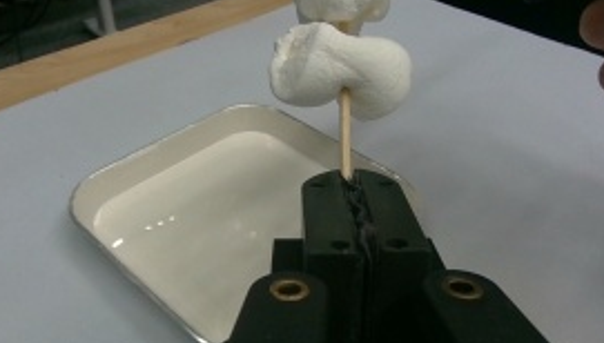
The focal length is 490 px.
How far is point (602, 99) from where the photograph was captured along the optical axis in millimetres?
411

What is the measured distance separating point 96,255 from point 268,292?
21.0 cm

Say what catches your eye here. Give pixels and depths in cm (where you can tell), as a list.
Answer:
- tray [197, 221]: 27.2 cm
- thin wooden skewer [346, 134]

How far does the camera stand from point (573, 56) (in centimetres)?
47.0

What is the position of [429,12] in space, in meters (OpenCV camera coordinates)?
(0.138, -0.172, 0.533)

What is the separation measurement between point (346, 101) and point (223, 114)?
9.43 inches

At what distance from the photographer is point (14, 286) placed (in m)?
0.234

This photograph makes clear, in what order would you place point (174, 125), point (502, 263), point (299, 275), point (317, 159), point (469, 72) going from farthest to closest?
point (469, 72) > point (174, 125) > point (317, 159) > point (502, 263) > point (299, 275)

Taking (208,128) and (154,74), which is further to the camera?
(154,74)

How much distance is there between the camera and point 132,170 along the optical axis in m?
0.287

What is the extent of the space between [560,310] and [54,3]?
2255 millimetres

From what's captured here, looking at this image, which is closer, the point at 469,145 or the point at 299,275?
the point at 299,275

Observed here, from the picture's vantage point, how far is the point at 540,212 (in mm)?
298

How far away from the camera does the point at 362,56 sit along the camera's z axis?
0.092 meters

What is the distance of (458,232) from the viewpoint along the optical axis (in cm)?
28.0

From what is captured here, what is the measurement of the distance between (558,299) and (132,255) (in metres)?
0.223

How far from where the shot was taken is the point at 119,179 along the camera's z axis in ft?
0.922

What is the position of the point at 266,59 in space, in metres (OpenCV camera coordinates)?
(-0.031, -0.098, 0.429)
